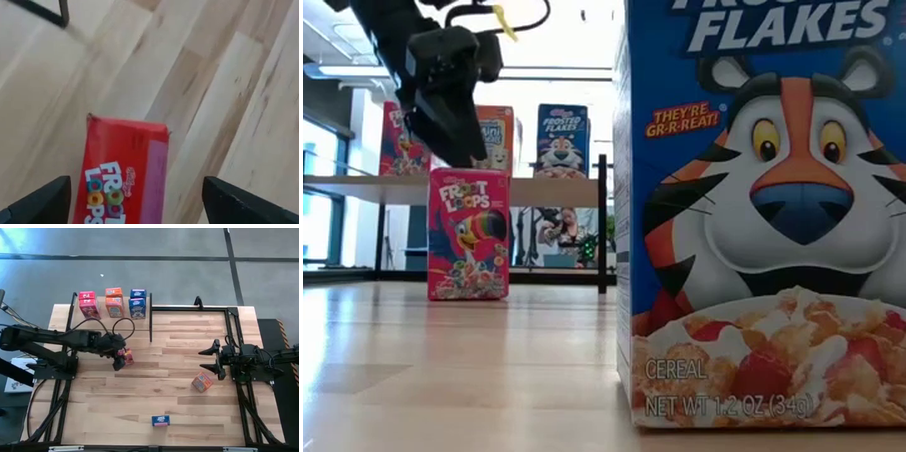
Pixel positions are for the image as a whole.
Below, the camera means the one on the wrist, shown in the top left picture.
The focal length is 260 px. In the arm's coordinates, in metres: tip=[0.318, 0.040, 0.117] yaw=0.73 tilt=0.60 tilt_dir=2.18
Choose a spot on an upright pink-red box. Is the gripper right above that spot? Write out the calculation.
Upright pink-red box: pixel (117, 199)
Spot straight below the gripper: (138, 189)
Error right in the picture ≈ -0.010 m
Error up in the picture ≈ -0.005 m
Picture right, in the arm's axes = (cos(yaw), sin(yaw)) = (cos(0.73), sin(0.73)) = (0.745, 0.667)
Picture up, in the arm's axes = (-sin(yaw), cos(yaw)) = (-0.667, 0.745)
Move = error right · picture right + error up · picture up = -0.010 · (0.745, 0.667) + (-0.005) · (-0.667, 0.745) = (-0.004, -0.010) m
New position = tip + move = (0.318, 0.040) + (-0.004, -0.010) = (0.314, 0.030) m
Length of the move = √((-0.004)² + (-0.010)²) = 0.011 m
Lined up (within 0.02 m)? 0.011 < 0.02, so yes
